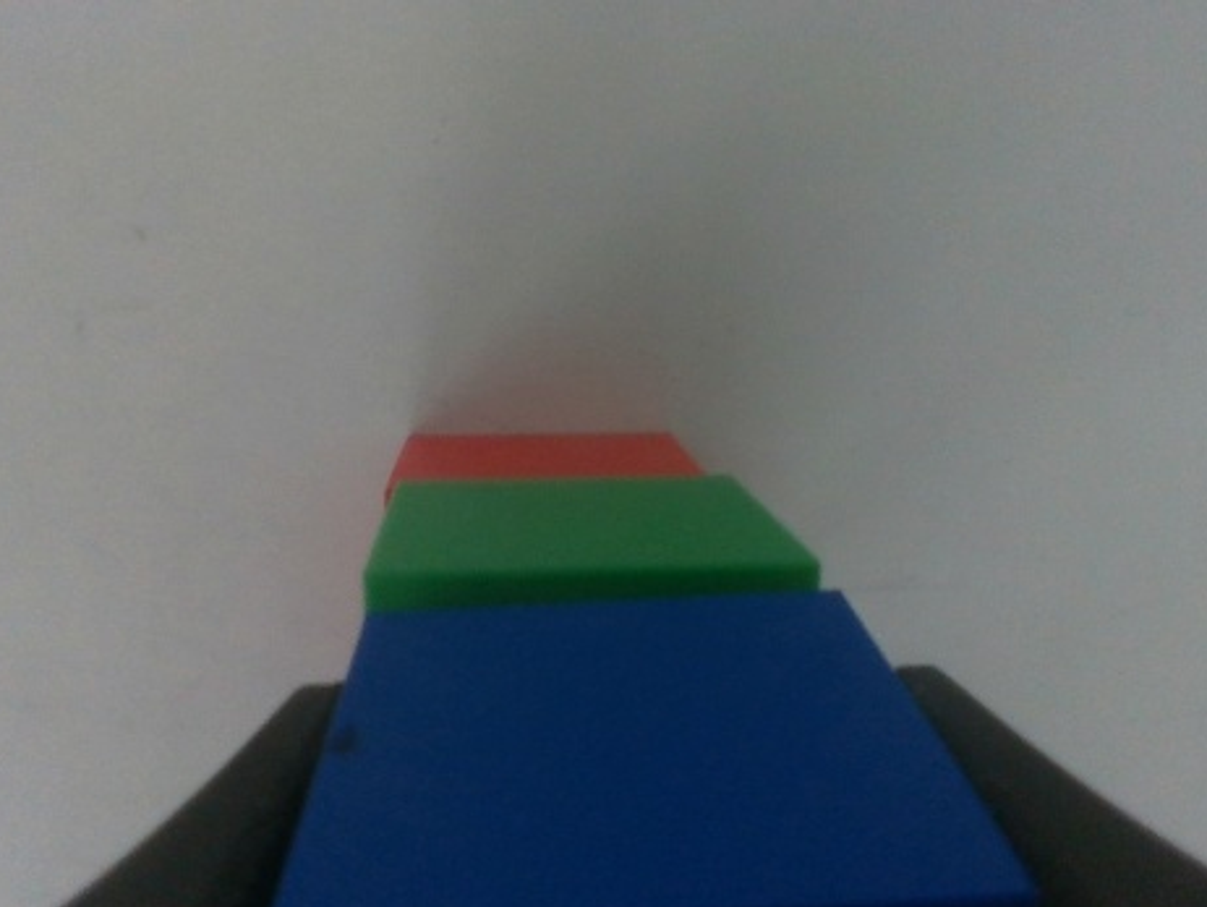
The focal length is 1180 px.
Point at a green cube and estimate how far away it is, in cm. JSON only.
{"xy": [643, 537], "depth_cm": 17.8}
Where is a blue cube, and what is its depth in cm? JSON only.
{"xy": [623, 769], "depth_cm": 10.6}
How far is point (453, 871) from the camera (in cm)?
9.0
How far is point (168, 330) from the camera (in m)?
0.199
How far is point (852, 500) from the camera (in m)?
0.224
